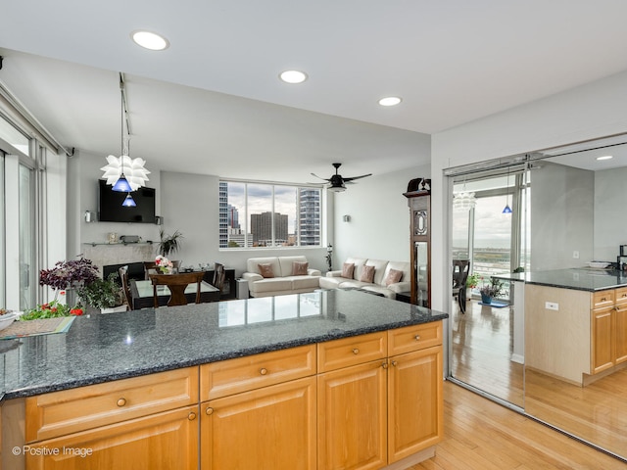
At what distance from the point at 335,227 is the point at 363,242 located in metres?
1.23

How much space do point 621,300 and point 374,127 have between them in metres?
2.77

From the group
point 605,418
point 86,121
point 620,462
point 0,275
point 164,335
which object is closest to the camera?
point 164,335

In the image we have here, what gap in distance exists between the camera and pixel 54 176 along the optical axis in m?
4.88

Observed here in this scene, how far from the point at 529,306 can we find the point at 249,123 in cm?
327

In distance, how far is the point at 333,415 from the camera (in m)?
1.74

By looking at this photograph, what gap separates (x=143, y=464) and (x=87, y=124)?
153 inches

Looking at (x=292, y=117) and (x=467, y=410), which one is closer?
(x=467, y=410)

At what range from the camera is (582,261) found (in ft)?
8.21

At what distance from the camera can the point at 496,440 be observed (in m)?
2.36

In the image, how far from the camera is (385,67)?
2053 mm

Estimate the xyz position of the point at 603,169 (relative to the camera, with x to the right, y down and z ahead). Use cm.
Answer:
(196, -44, 232)

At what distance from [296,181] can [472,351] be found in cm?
578

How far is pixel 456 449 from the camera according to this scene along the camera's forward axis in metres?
2.25

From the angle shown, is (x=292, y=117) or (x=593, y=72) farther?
(x=292, y=117)

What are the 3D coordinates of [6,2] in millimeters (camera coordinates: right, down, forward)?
(-1308, -991, 1464)

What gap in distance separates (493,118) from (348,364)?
2.41m

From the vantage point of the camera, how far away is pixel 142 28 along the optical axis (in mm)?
1658

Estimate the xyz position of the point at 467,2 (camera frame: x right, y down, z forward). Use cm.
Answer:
(67, -101, 149)

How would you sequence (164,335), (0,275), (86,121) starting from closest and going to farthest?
(164,335)
(0,275)
(86,121)

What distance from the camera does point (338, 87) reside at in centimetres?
233

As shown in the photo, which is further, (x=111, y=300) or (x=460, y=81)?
(x=111, y=300)

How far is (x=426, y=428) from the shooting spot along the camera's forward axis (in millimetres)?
2062
